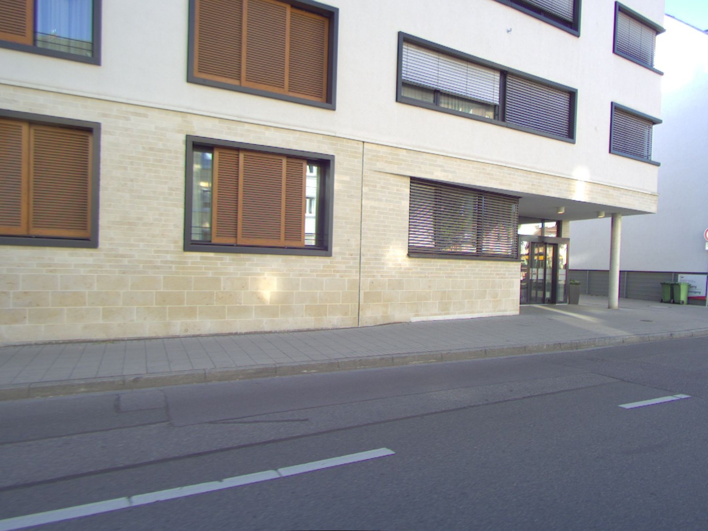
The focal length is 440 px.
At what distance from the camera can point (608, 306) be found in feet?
51.6

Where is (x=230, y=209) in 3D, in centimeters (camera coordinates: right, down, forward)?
(-246, -108, 857)

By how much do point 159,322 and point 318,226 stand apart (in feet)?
12.3

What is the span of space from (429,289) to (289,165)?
456 centimetres

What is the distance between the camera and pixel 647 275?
2161 cm

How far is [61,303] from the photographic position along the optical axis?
7143 mm

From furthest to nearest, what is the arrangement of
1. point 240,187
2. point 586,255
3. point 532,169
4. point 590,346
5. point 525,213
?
point 586,255 → point 525,213 → point 532,169 → point 590,346 → point 240,187

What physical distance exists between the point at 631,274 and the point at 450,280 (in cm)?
1591

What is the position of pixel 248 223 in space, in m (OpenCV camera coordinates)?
(-2.14, -0.82, 8.70)

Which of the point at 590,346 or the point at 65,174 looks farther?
the point at 590,346

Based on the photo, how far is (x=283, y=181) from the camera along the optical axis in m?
9.13

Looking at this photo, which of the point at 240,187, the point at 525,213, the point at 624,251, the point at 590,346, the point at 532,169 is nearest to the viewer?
the point at 240,187

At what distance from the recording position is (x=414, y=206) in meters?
10.9

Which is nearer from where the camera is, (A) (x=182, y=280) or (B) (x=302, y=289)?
(A) (x=182, y=280)

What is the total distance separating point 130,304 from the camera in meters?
7.58

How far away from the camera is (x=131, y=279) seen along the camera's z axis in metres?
7.60

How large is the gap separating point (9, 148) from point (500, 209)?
1150 centimetres

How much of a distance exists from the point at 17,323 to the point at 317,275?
17.4ft

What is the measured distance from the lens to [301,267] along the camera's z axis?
9.06m

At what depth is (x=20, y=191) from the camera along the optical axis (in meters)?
7.00

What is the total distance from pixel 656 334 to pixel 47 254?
43.0 feet

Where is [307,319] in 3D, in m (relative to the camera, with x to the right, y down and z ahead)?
(-0.99, 1.10, 9.15)
